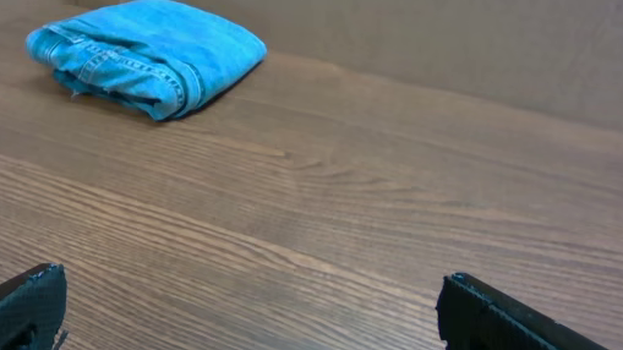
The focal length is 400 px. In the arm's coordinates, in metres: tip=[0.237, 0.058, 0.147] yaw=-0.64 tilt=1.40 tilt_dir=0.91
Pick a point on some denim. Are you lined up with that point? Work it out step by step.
Denim: pixel (147, 53)
Spot straight below the gripper: below the picture
Error right in the picture ≈ -0.106 m
Error up in the picture ≈ 0.349 m
Picture right, in the arm's axes = (cos(yaw), sin(yaw)) = (cos(-0.64), sin(-0.64)) = (0.802, -0.597)
Picture up, in the arm's axes = (-sin(yaw), cos(yaw)) = (0.597, 0.802)
Move = error right · picture right + error up · picture up = -0.106 · (0.802, -0.597) + 0.349 · (0.597, 0.802) = (0.123, 0.343) m
New position = tip + move = (0.237, 0.058) + (0.123, 0.343) = (0.360, 0.401) m
Distance to move = √(0.123² + 0.343²) = 0.364 m
Lined up (within 0.02 m)? 0.364 ≥ 0.02, so no
